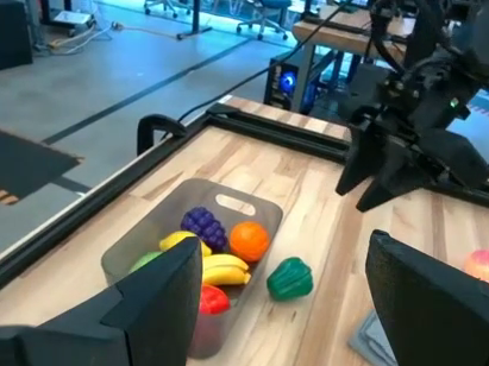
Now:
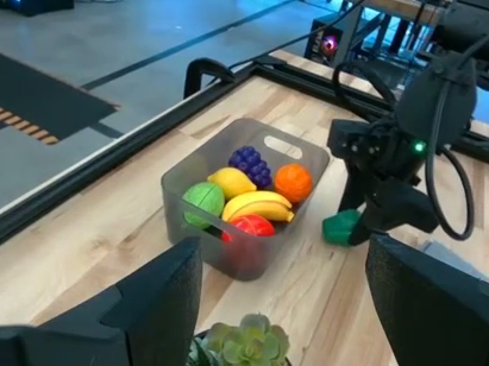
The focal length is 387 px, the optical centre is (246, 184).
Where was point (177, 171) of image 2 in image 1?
[121, 246]
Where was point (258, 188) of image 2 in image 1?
[213, 250]
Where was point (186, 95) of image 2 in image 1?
[139, 152]
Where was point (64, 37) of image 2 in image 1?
[23, 92]
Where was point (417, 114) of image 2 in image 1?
moved
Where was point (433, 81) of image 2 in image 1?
moved
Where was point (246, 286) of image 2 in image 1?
[205, 365]
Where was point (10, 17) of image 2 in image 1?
out of view
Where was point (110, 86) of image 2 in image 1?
[72, 138]
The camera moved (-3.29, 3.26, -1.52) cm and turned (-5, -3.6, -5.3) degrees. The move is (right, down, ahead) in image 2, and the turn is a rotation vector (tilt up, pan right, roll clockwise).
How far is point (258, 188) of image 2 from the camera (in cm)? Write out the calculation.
Match in image 1: (213, 250)
Lens distortion: small
Corrected for the turn = (213, 250) rotated by (5, 3.6, 5.3) degrees = (233, 213)
Shift in x = 233 - 258 = -25 px
Pixels from centre = 233 - 246 = -13 px
Depth = (focal length * move right - pixels from centre * move ahead) / shift = (387 * (-3.29) - (-13) * (-1.52)) / (-25) = (-1273.23 - 19.76) / (-25) = -1292.99 / (-25) = 51.7 cm
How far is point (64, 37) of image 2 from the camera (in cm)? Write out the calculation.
Match in image 1: (23, 92)
Lens distortion: small
Corrected for the turn = (23, 92) rotated by (5, 3.6, 5.3) degrees = (60, 40)
Shift in x = 60 - 64 = -4 px, too small to triangulate
Depth by eye ~ 290.6 cm
